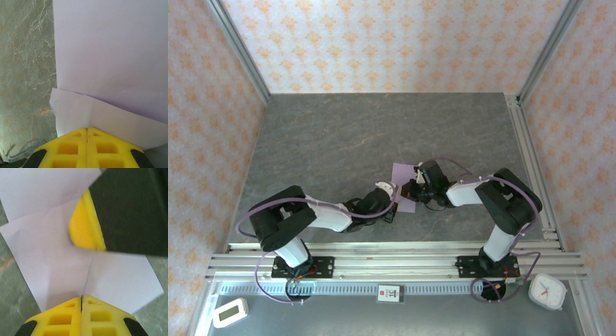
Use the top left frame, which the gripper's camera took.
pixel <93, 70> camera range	9 centimeters
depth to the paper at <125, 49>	7 centimeters
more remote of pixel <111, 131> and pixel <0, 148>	pixel <0, 148>
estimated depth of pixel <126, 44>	7 centimeters
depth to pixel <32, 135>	18 centimeters
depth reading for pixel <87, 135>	8 centimeters
